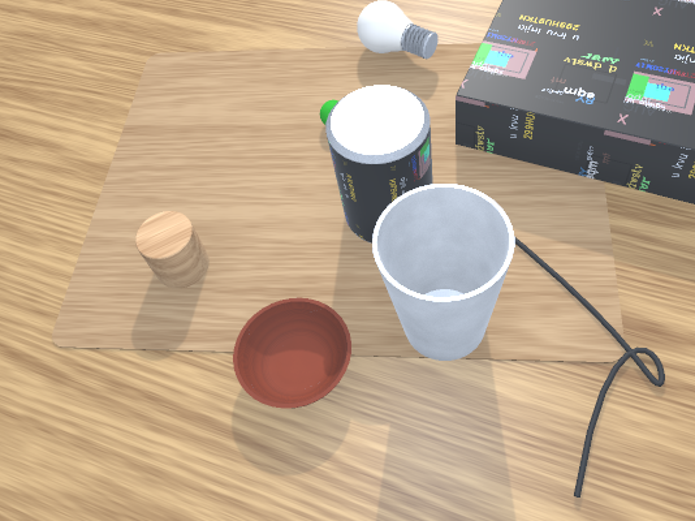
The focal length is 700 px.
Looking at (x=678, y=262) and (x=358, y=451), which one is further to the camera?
(x=678, y=262)

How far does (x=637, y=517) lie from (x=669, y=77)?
33.0cm

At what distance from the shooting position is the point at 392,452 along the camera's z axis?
18.68 inches

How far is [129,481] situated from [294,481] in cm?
11.7

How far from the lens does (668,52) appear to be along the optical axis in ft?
1.81

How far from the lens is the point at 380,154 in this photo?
470 mm

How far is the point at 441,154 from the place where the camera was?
605mm

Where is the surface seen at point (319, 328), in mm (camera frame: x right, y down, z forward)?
(-21, 51, 520)

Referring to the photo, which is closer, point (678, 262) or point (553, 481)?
point (553, 481)

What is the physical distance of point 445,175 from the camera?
592mm

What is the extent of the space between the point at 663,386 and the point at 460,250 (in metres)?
0.17

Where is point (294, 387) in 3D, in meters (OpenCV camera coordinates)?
(-0.038, 0.091, 0.503)

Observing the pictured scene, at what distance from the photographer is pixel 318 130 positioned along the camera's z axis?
0.64m

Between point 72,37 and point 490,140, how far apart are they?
473 mm

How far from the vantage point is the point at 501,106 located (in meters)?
0.55

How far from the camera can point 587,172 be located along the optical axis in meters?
0.57

